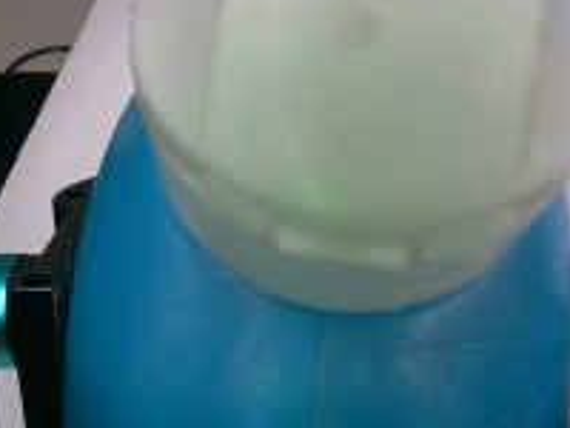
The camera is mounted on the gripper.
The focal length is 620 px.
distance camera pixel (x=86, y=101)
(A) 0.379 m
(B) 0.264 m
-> B
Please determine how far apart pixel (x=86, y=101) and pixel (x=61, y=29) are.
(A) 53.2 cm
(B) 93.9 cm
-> B
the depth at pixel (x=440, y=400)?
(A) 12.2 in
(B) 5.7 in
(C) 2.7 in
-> C
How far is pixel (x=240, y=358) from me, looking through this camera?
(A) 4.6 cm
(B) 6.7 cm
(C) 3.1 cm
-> B
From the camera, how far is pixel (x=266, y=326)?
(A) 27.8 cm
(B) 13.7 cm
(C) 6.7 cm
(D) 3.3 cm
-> C
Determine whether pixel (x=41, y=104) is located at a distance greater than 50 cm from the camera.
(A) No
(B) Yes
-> A
